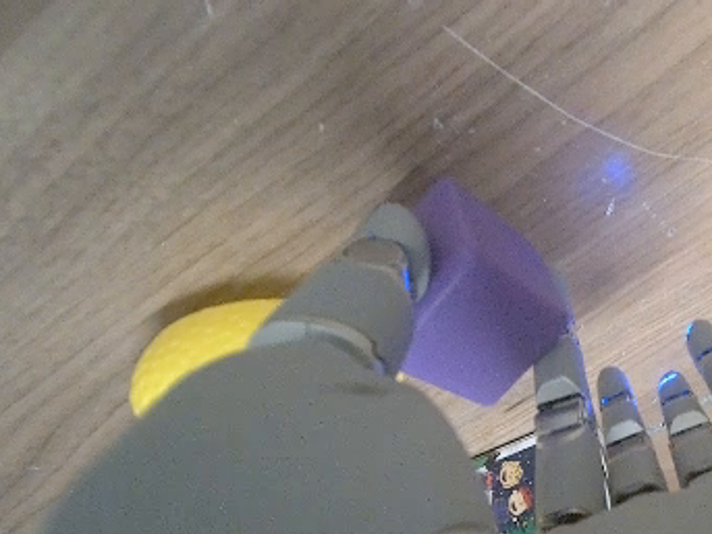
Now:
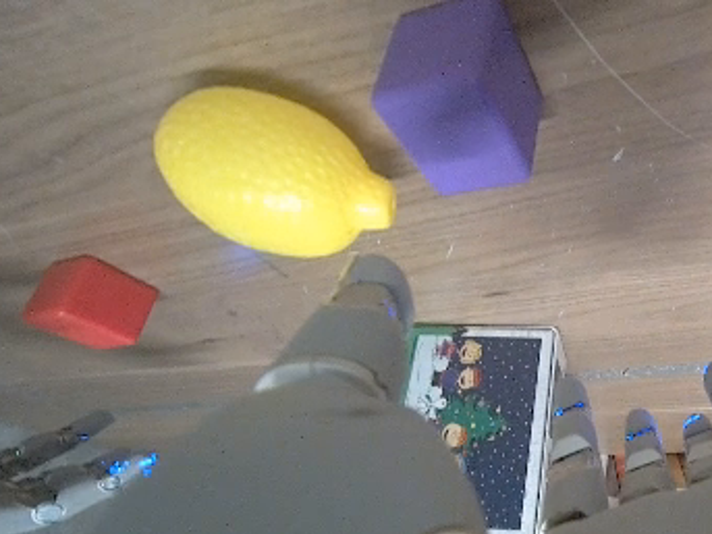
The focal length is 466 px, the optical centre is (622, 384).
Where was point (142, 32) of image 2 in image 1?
[88, 296]
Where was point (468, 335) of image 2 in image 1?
[502, 457]
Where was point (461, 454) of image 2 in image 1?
out of view
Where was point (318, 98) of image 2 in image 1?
[290, 284]
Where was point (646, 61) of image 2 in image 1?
[618, 98]
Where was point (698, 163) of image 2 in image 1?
[692, 180]
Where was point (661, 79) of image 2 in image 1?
[636, 111]
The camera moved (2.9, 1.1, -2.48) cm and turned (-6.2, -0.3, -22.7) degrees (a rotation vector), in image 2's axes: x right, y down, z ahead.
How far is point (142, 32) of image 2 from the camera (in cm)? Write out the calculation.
Same point in image 1: (88, 296)
Lens distortion: small, but non-square pixels can throw off triangulation
Depth: about 17.6 cm
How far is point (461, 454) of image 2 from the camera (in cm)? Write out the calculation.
Same point in image 1: out of view, so can't triangulate
Depth: about 32.2 cm
